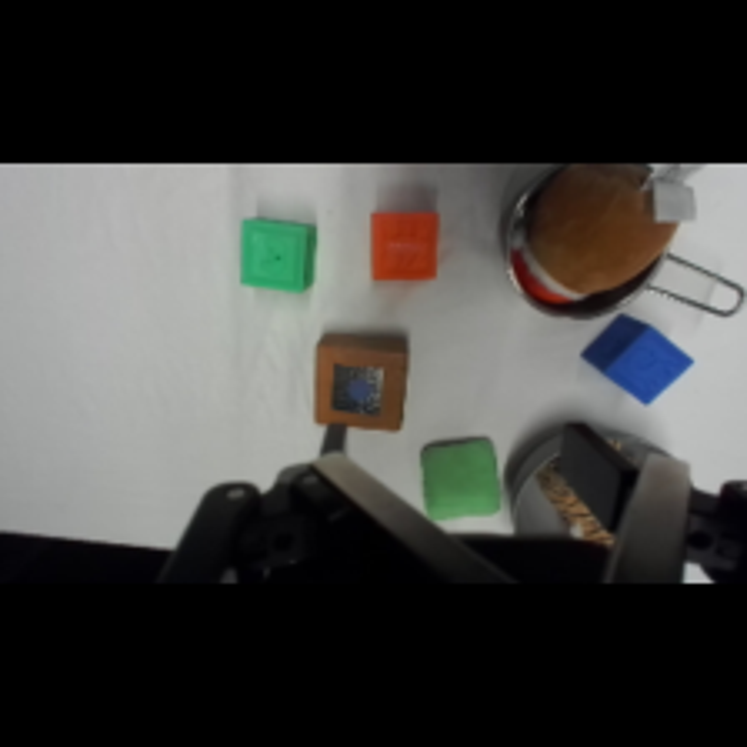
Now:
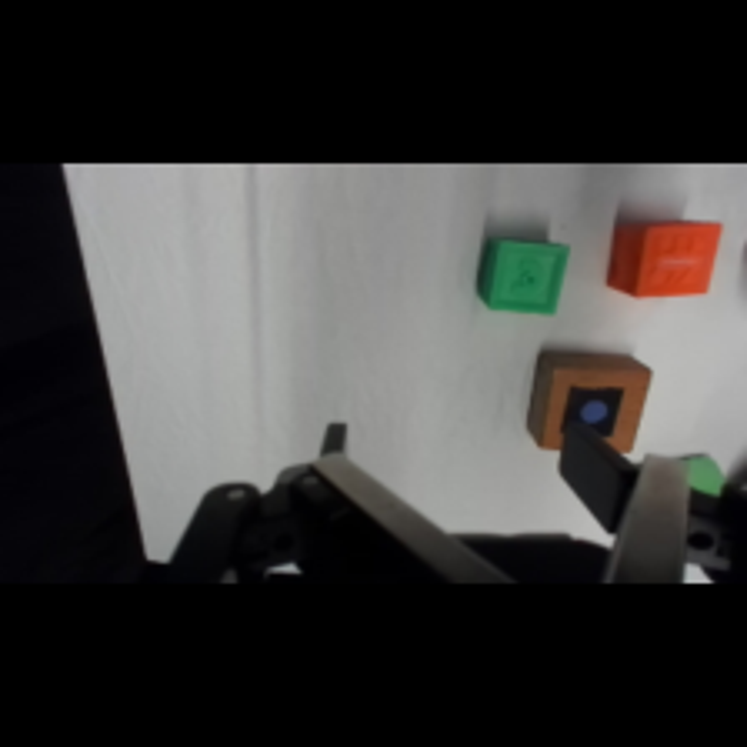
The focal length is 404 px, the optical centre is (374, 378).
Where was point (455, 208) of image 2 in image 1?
[228, 189]
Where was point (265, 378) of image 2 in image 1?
[68, 347]
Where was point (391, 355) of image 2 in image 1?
[186, 329]
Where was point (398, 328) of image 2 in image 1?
[189, 303]
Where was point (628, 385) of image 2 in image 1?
[387, 363]
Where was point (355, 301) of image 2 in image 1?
[145, 275]
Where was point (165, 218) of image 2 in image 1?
out of view
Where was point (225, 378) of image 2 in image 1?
[29, 346]
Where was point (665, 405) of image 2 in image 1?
[445, 388]
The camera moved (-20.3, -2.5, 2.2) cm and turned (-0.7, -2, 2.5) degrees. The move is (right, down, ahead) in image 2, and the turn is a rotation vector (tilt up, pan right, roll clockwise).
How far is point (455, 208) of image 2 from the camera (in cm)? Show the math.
Match in image 1: (228, 189)
Lens distortion: small
With the camera's turn undone = (228, 189) rotated by (0.7, 2, -2.5) degrees = (235, 192)
Parallax in x = 235 - 455 = -220 px
Pixels from centre = 235 - 374 = -139 px
Depth = (focal length · move right - pixels from centre · move ahead) / parallax = (404 · (-20.3) - (-139) · 2.2) / (-220) = (-8201.2 - (-305.8)) / (-220) = -7895.4 / (-220) = 35.9 cm
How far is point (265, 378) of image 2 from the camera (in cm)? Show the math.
Match in image 1: (68, 347)
Lens distortion: small
With the camera's turn undone = (68, 347) rotated by (0.7, 2, -2.5) degrees = (88, 356)
Parallax in x = 88 - 265 = -177 px
Pixels from centre = 88 - 374 = -286 px
Depth = (focal length · move right - pixels from centre · move ahead) / parallax = (404 · (-20.3) - (-286) · 2.2) / (-177) = (-8201.2 - (-629.2)) / (-177) = -7572 / (-177) = 42.8 cm
